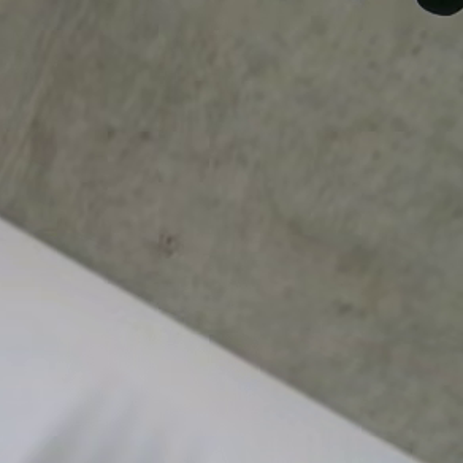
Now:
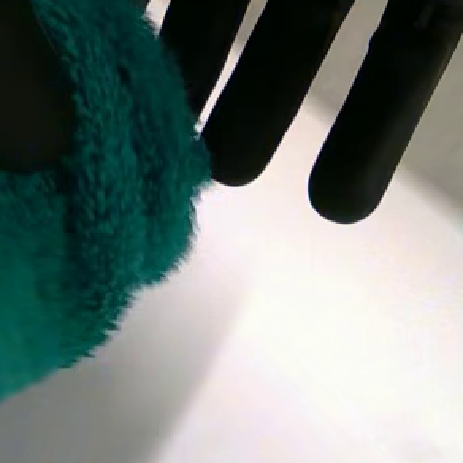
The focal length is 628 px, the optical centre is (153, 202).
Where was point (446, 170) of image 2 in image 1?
[296, 365]
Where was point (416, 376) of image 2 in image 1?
out of view
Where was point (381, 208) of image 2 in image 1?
[236, 423]
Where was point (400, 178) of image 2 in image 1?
[255, 381]
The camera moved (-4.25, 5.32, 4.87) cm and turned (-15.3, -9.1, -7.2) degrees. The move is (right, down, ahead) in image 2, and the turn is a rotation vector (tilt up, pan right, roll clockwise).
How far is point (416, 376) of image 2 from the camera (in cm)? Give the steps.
Same point in image 1: out of view, so can't triangulate
Estimated depth ≈ 35.2 cm
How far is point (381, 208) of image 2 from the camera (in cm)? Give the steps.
Same point in image 1: (236, 423)
Lens distortion: small
With the camera's turn undone = (236, 423) rotated by (15.3, 9.1, 7.2) degrees = (315, 265)
Shift in x = 315 - 381 = -66 px
Pixels from centre = 315 - 153 = 162 px
Depth = (focal length · move right - pixels from centre · move ahead) / shift = (628 · (-4.25) - 162 · 4.87) / (-66) = (-2669 - 788.94) / (-66) = -3457.94 / (-66) = 52.4 cm
